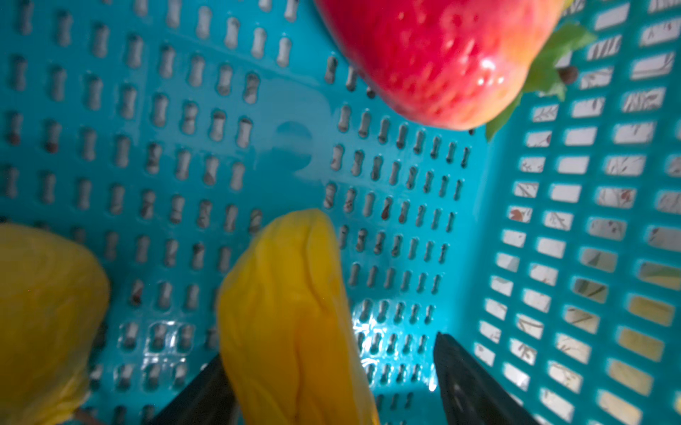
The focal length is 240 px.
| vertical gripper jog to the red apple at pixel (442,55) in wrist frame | up: 94mm |
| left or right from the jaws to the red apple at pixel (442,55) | right |
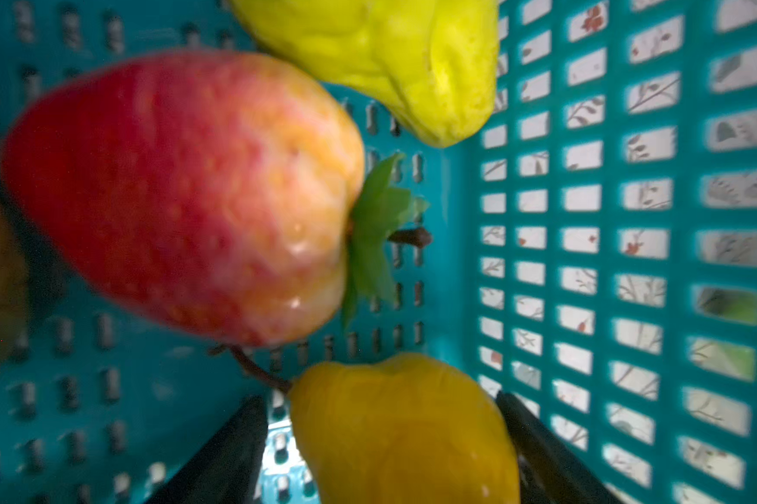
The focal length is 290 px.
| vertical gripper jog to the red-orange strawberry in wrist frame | up: 74mm |
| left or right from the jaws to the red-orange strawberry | left |
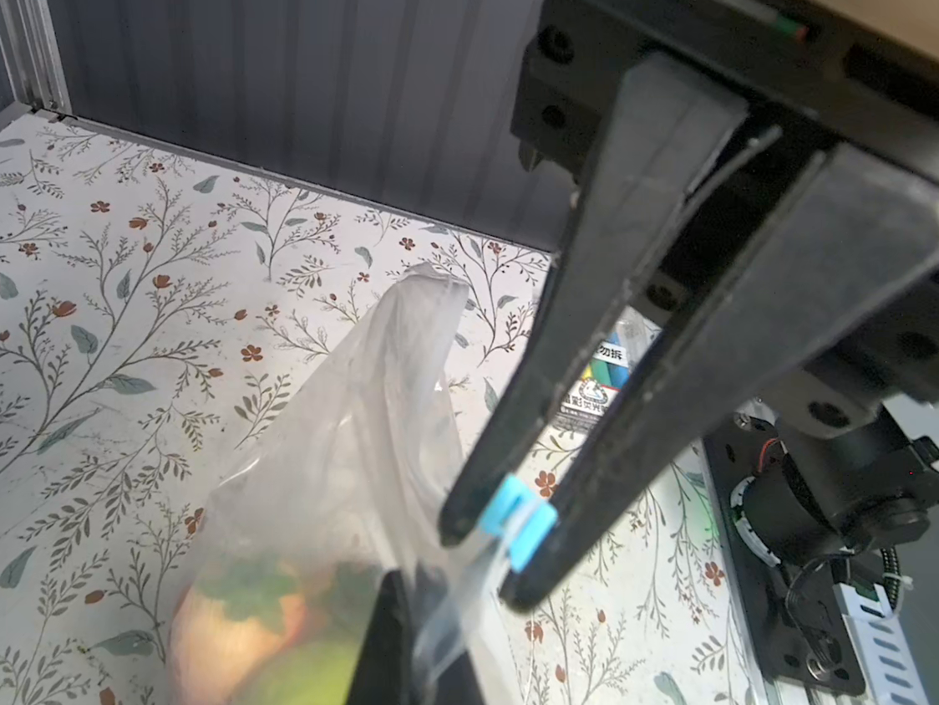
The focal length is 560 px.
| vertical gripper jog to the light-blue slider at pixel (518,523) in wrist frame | up: 21mm |
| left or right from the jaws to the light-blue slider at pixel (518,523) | right |
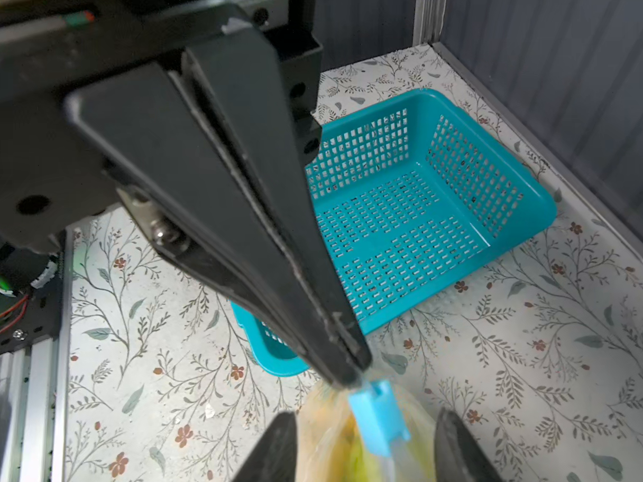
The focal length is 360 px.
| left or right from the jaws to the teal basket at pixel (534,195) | right |
